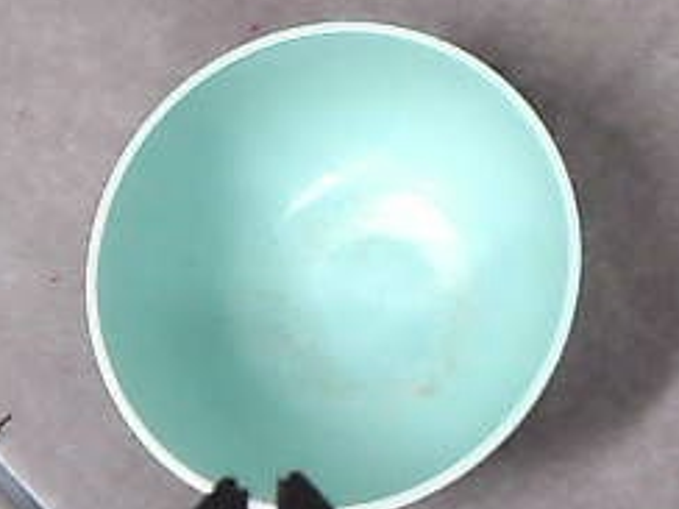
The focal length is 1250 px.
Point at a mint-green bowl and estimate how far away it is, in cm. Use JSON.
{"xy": [335, 262], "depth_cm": 35.0}
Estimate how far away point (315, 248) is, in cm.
35.2
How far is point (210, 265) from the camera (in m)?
0.345
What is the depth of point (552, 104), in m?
0.345
